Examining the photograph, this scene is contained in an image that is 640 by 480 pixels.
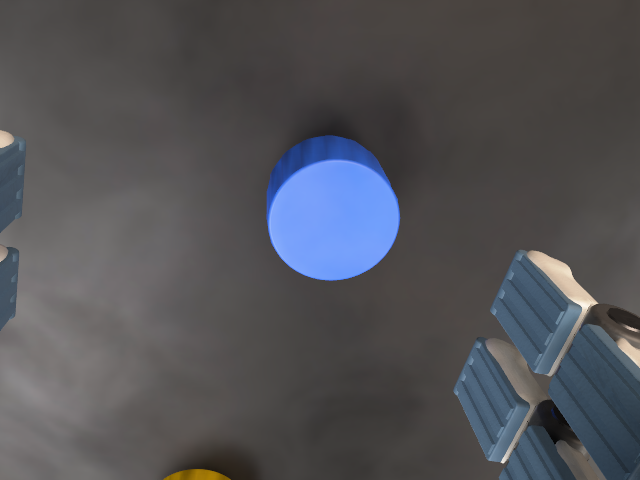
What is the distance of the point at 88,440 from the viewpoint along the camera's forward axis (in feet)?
0.844

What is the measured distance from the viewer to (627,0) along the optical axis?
194 millimetres

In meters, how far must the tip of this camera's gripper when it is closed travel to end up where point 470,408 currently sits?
0.065

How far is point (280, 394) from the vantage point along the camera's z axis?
255mm

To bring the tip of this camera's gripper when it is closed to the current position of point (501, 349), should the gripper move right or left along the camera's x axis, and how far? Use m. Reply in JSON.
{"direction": "right", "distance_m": 0.062}

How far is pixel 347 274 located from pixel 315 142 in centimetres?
4.7

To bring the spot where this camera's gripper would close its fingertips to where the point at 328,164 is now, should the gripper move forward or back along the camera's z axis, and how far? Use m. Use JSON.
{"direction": "forward", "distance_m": 0.033}

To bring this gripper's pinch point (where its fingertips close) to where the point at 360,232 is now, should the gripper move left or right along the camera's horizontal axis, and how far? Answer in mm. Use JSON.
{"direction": "right", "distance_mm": 27}

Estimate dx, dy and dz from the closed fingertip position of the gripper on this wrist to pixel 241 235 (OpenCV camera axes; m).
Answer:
(-0.017, -0.012, 0.072)

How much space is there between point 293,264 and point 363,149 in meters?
0.048

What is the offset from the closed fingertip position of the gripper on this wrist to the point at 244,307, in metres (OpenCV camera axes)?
(-0.018, 0.017, 0.086)

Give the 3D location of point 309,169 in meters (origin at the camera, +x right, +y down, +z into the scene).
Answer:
(-0.003, -0.022, 0.181)

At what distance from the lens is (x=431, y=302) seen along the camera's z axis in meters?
0.240

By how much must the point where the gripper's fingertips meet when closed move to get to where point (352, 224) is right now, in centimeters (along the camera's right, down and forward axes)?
(2.4, -1.5, 4.3)

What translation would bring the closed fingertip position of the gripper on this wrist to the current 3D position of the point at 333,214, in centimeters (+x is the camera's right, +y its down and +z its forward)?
(1.7, -1.9, 4.1)

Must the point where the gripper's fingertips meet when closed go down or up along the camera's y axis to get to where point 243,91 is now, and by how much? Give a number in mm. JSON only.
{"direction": "up", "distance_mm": 61}

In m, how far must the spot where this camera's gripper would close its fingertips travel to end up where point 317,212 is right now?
0.046

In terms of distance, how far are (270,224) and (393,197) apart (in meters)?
0.041

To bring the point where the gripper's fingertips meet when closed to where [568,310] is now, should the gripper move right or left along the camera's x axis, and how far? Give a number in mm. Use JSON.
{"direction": "right", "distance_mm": 67}

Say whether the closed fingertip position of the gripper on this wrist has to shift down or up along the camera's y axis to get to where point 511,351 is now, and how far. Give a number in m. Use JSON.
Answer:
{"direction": "down", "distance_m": 0.020}
